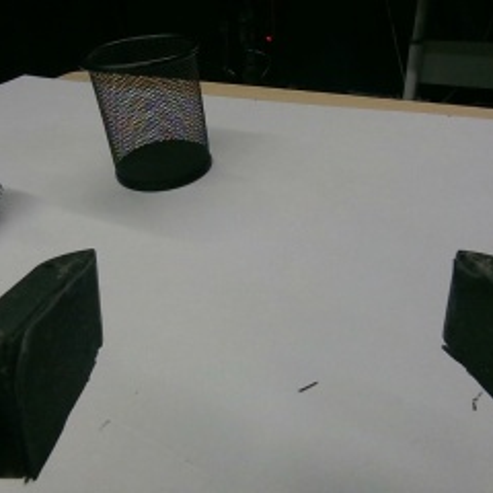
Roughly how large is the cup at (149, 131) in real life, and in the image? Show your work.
Real size: about 12.2 cm
Edges: (137, 38), (157, 189)
Size in pixels = sqrt((157 - 137)^2 + (189 - 38)^2) = 152 px
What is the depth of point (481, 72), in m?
1.504
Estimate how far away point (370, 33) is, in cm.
167.9
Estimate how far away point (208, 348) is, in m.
0.226
